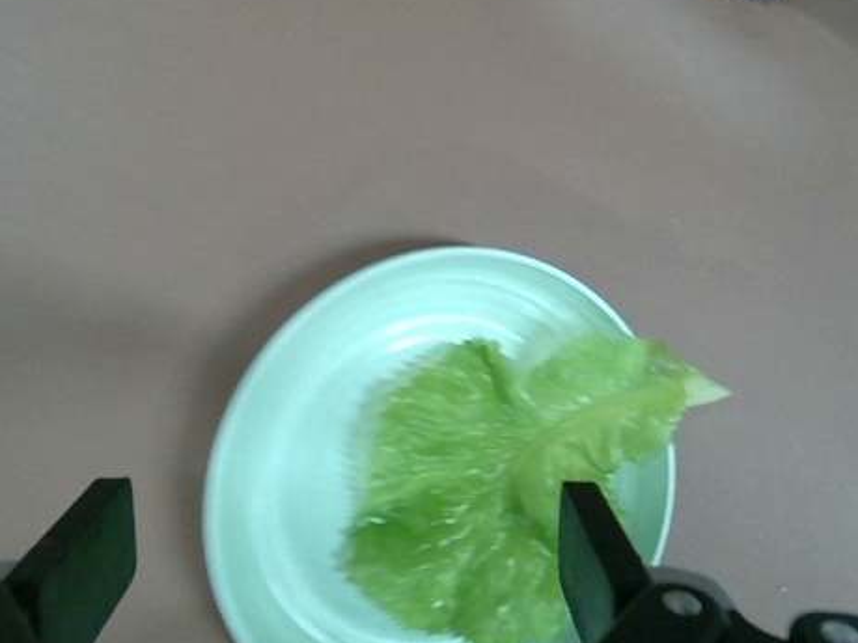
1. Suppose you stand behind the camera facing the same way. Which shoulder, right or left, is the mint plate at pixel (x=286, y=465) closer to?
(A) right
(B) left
(B) left
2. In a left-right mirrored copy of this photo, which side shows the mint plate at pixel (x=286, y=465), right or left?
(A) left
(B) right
(B) right
